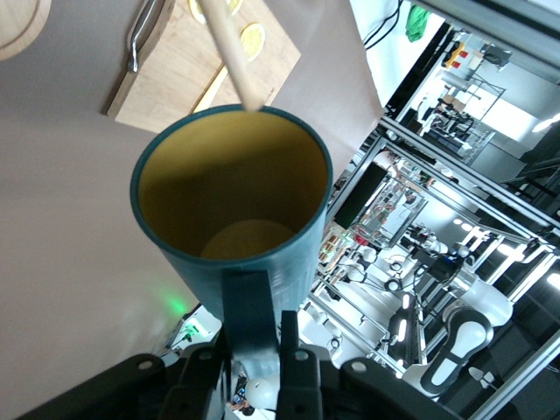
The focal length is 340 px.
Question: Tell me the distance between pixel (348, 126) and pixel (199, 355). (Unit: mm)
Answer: 1279

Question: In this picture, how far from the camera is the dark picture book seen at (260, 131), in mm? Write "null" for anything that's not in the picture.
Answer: null

